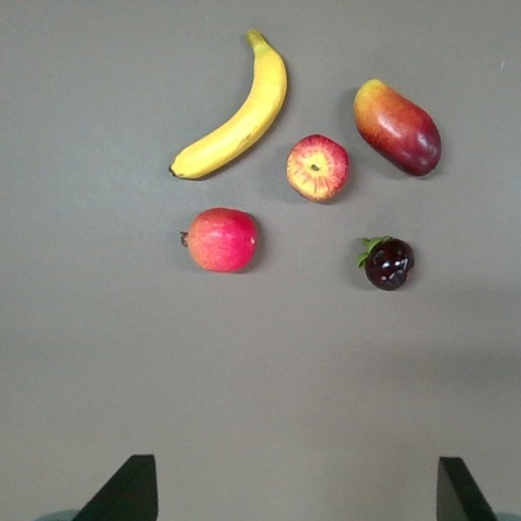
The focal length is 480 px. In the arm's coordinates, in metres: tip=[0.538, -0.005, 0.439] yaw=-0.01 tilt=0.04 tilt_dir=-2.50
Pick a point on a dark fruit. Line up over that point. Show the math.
Dark fruit: pixel (387, 261)
Spot straight below the gripper: (331, 309)
Offset right in the image ≈ 0.066 m
Offset up in the image ≈ 0.062 m
Image right, in the arm's axes = (cos(yaw), sin(yaw)) = (cos(-0.01), sin(-0.01)) = (1.000, -0.010)
Image up, in the arm's axes = (-sin(yaw), cos(yaw)) = (0.010, 1.000)
Move = offset right * image right + offset up * image up = 0.066 * (1.000, -0.010) + 0.062 * (0.010, 1.000) = (0.067, 0.061) m
Goal = tip + move = (0.538, -0.005) + (0.067, 0.061) = (0.605, 0.056) m
Distance to move = sqrt(0.067^2 + 0.061^2) = 0.091 m
Lined up to begin with (within 0.02 m)? 0.091 >= 0.02, so no
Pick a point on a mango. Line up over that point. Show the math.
Mango: pixel (394, 126)
Spot straight below the gripper: (331, 309)
Offset right in the image ≈ 0.074 m
Offset up in the image ≈ 0.208 m
Image right, in the arm's axes = (cos(yaw), sin(yaw)) = (cos(-0.01), sin(-0.01)) = (1.000, -0.010)
Image up, in the arm's axes = (-sin(yaw), cos(yaw)) = (0.010, 1.000)
Move = offset right * image right + offset up * image up = 0.074 * (1.000, -0.010) + 0.208 * (0.010, 1.000) = (0.076, 0.207) m
Goal = tip + move = (0.538, -0.005) + (0.076, 0.207) = (0.614, 0.202) m
Distance to move = sqrt(0.076^2 + 0.207^2) = 0.221 m
Lined up to begin with (within 0.02 m)? 0.221 >= 0.02, so no
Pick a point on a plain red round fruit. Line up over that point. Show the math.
Plain red round fruit: pixel (219, 239)
Spot straight below the gripper: (331, 309)
Offset right in the image ≈ -0.121 m
Offset up in the image ≈ 0.090 m
Image right, in the arm's axes = (cos(yaw), sin(yaw)) = (cos(-0.01), sin(-0.01)) = (1.000, -0.010)
Image up, in the arm's axes = (-sin(yaw), cos(yaw)) = (0.010, 1.000)
Move = offset right * image right + offset up * image up = -0.121 * (1.000, -0.010) + 0.090 * (0.010, 1.000) = (-0.120, 0.091) m
Goal = tip + move = (0.538, -0.005) + (-0.120, 0.091) = (0.418, 0.086) m
Distance to move = sqrt((-0.120)^2 + 0.091^2) = 0.151 m
Lined up to begin with (within 0.02 m)? 0.151 >= 0.02, so no
